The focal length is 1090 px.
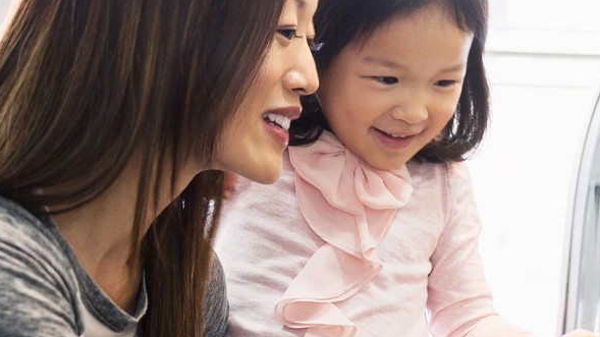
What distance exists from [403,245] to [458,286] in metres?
0.08

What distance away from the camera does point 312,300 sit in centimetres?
103

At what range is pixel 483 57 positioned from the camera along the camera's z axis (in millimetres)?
1180

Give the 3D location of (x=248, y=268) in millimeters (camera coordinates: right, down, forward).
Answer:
(-51, 99, 1090)

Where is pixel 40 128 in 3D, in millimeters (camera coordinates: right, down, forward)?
(-173, -26, 758)

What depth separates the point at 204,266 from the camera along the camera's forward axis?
945 mm

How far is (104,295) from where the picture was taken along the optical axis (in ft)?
2.69

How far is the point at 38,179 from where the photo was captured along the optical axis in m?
0.76

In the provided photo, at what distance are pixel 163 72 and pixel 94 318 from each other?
0.63 ft

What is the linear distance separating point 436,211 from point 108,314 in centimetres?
42

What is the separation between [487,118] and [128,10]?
525 mm

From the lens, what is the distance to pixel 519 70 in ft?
9.18

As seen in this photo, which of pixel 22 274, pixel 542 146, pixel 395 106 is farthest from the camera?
pixel 542 146

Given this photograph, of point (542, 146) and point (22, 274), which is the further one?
point (542, 146)

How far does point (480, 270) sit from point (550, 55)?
1739 millimetres

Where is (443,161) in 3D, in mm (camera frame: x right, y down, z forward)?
(153, -8, 1156)

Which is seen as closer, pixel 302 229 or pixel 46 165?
pixel 46 165

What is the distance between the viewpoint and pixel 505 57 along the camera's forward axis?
2.80 m

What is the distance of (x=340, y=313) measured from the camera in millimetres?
1035

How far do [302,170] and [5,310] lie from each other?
1.49ft

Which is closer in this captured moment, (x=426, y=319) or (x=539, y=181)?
(x=426, y=319)

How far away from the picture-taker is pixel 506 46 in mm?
2795

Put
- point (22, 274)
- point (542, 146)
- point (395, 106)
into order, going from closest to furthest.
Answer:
point (22, 274)
point (395, 106)
point (542, 146)
